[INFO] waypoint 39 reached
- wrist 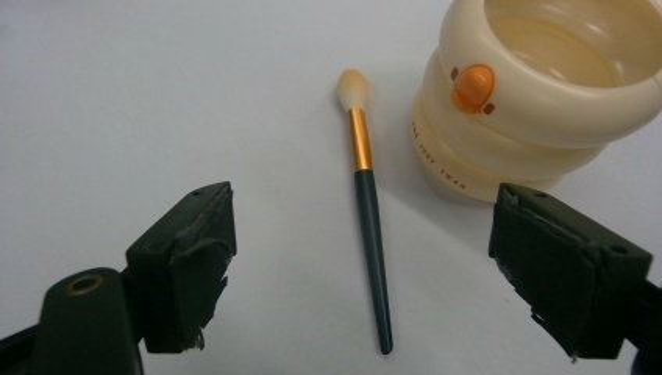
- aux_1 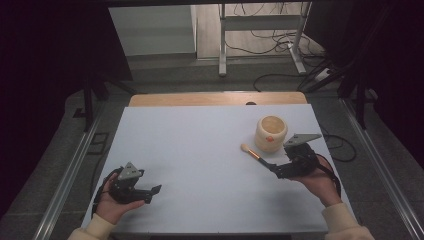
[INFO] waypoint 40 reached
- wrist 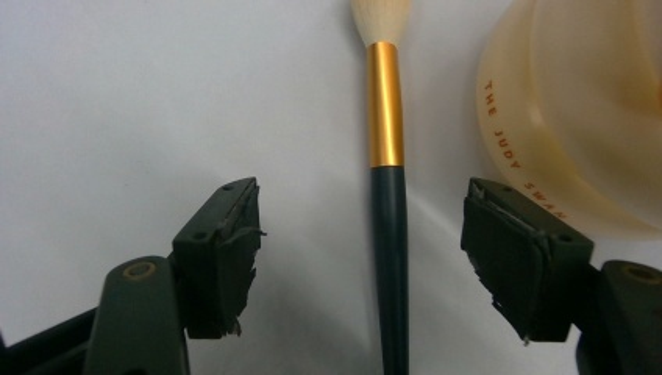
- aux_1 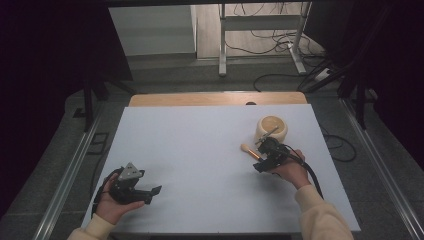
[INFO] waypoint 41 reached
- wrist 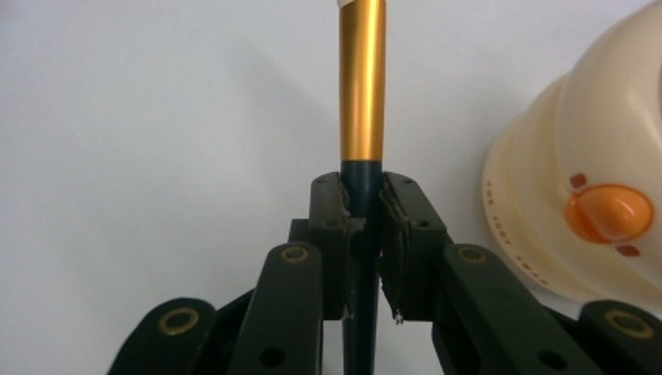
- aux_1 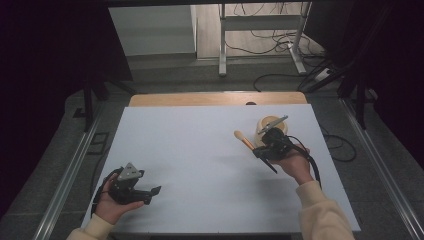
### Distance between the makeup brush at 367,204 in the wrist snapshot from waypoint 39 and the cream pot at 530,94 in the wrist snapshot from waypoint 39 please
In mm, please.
103

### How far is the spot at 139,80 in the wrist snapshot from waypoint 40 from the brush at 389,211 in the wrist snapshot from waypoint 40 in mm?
109

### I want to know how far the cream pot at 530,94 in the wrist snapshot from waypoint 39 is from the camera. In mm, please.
135

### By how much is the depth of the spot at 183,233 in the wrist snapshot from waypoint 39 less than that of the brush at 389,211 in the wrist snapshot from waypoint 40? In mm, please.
52

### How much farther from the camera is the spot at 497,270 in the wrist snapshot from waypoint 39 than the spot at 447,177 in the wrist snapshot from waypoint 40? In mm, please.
65

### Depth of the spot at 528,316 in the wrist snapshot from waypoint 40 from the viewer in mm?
71

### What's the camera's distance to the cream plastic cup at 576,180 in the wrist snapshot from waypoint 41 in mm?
101

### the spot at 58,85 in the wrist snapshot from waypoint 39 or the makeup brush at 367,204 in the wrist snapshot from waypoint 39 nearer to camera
makeup brush at 367,204 in the wrist snapshot from waypoint 39

